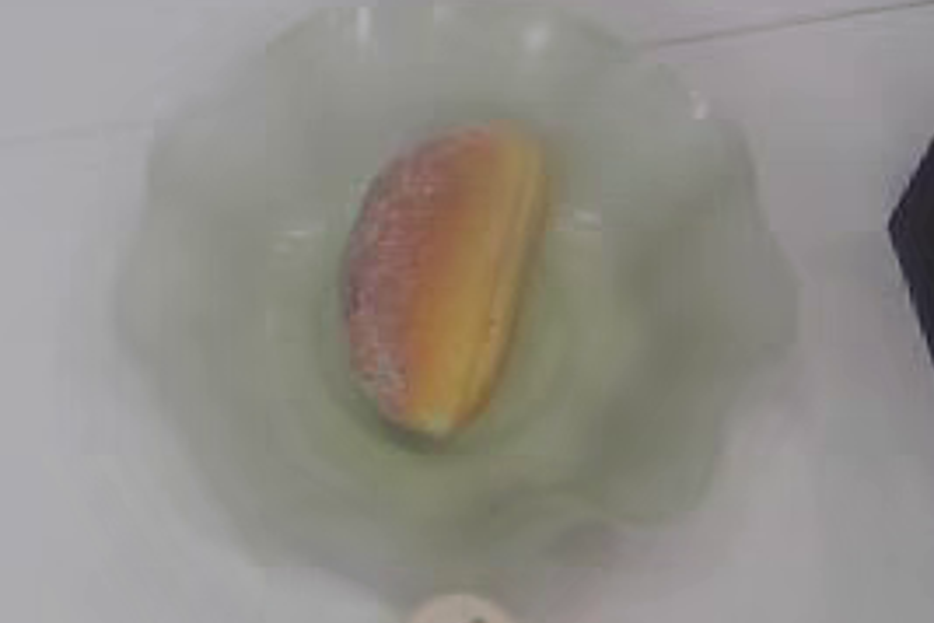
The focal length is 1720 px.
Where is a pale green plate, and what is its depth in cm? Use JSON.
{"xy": [659, 302], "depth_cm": 59.1}
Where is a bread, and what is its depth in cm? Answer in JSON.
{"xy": [442, 243], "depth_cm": 55.5}
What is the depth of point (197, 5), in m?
0.68
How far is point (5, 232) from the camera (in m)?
0.64
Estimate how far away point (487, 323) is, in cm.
55.2
